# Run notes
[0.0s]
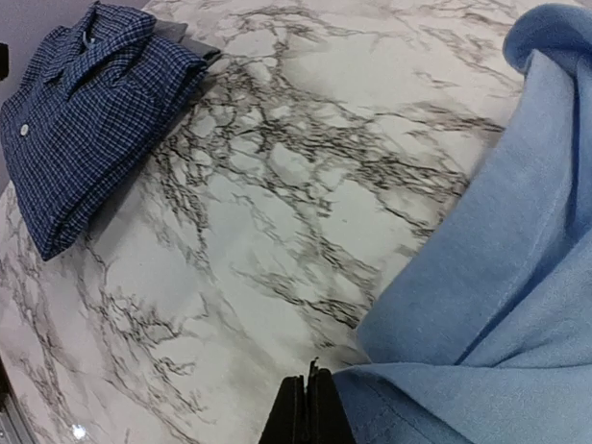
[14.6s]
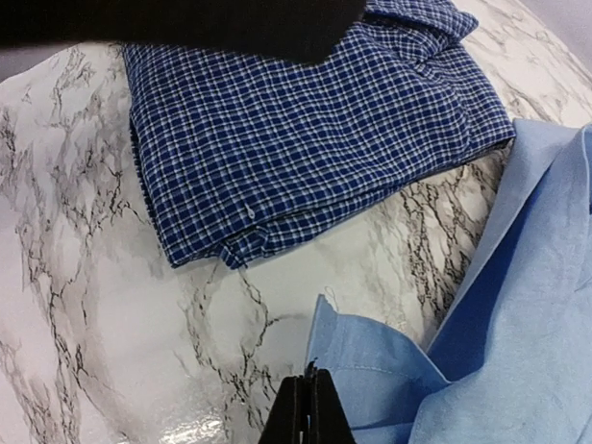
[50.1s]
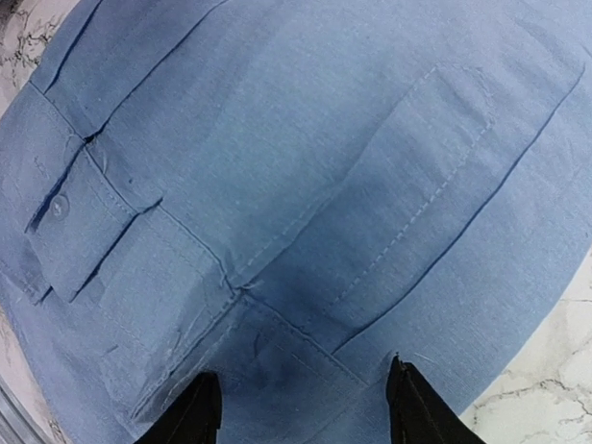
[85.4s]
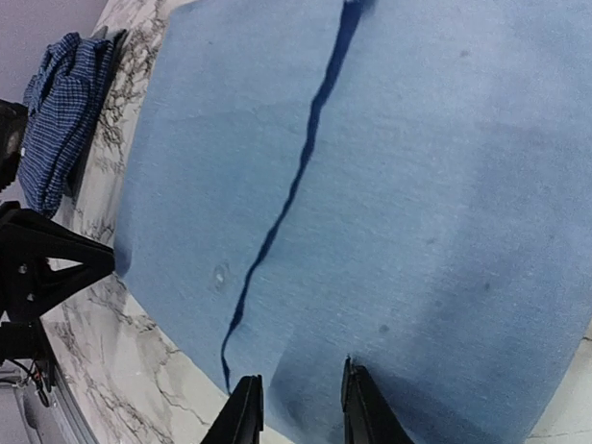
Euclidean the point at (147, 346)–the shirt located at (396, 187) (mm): 191
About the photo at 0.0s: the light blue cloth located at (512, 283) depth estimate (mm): 136
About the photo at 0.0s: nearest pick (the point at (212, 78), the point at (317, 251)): point at (317, 251)
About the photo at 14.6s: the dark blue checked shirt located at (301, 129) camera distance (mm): 153
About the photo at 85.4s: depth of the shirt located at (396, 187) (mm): 113
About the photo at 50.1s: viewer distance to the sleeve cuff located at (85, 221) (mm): 119
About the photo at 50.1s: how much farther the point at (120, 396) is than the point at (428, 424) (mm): 54
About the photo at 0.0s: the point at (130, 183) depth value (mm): 270
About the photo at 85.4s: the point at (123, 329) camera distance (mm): 224
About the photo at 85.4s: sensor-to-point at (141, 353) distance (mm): 205
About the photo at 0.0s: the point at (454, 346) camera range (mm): 139
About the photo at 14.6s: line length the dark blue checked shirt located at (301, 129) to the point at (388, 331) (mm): 105
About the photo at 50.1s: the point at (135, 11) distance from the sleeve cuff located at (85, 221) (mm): 99
